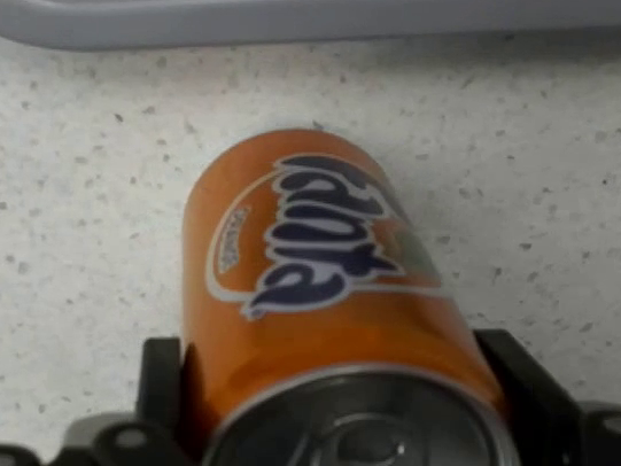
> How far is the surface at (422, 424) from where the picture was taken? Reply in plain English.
From where the picture was taken, the surface at (422, 424) is about 14.1 cm away.
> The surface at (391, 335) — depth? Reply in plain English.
The distance from the camera to the surface at (391, 335) comes out to 13.8 cm.
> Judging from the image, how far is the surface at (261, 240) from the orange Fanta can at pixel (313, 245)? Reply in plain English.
The distance from the surface at (261, 240) to the orange Fanta can at pixel (313, 245) is 1.2 cm.
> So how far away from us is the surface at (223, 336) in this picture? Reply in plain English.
The range from the camera to the surface at (223, 336) is 14.7 cm.
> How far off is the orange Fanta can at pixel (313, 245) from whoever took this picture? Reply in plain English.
Relative to the camera, the orange Fanta can at pixel (313, 245) sits at a depth of 16.0 cm.
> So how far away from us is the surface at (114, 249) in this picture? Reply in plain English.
The picture puts the surface at (114, 249) at a depth of 23.0 cm.
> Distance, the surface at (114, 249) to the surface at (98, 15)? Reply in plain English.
The surface at (98, 15) lies at a distance from the surface at (114, 249) of about 7.0 cm.
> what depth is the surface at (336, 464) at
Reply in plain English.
The surface at (336, 464) has a depth from the camera of 14.2 cm.
